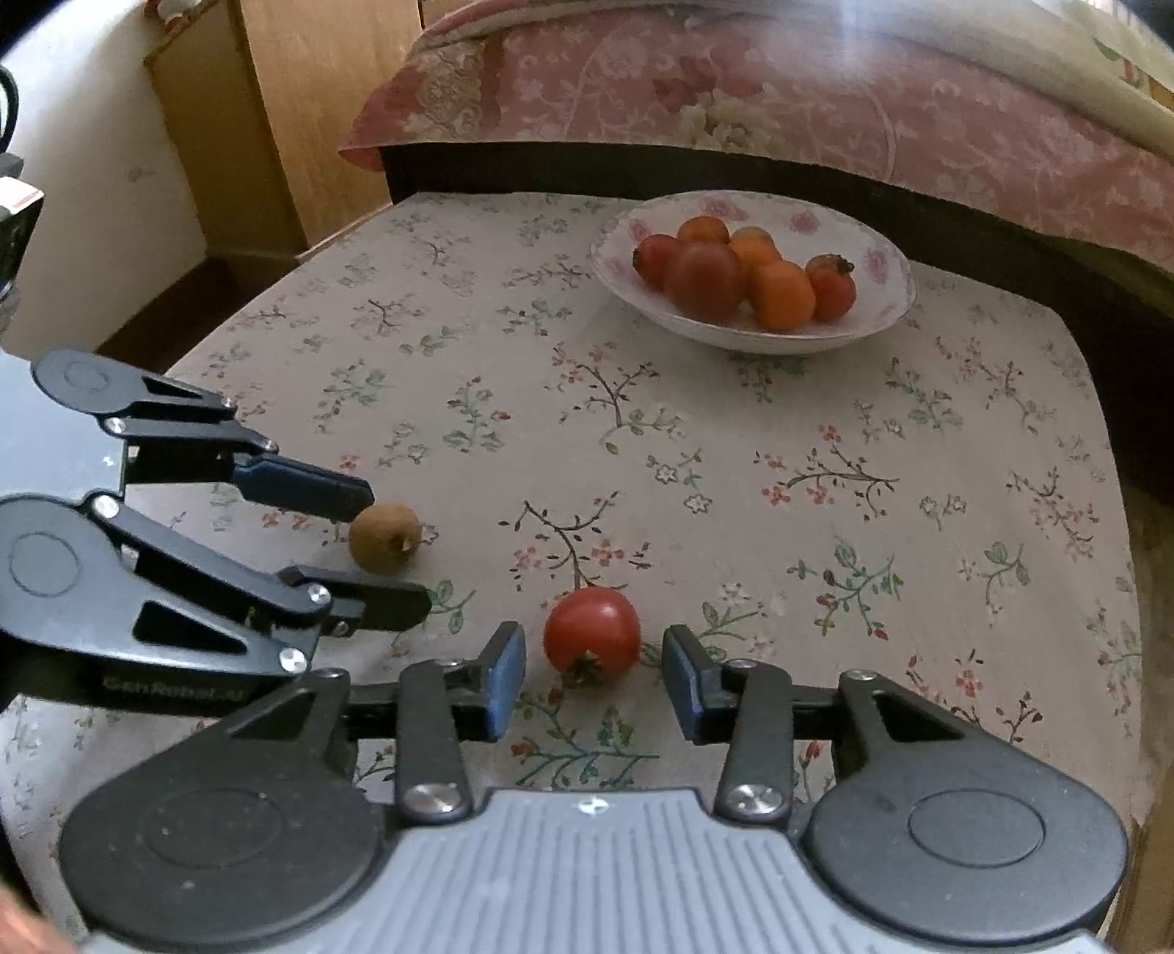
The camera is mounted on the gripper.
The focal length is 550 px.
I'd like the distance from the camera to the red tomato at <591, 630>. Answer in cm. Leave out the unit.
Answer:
14
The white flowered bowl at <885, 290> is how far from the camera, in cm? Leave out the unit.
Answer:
25
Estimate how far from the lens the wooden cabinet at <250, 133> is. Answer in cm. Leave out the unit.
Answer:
58
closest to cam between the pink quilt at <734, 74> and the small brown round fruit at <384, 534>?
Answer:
small brown round fruit
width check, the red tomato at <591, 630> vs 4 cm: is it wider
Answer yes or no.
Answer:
No.
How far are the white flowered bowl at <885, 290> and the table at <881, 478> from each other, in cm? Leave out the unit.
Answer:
13
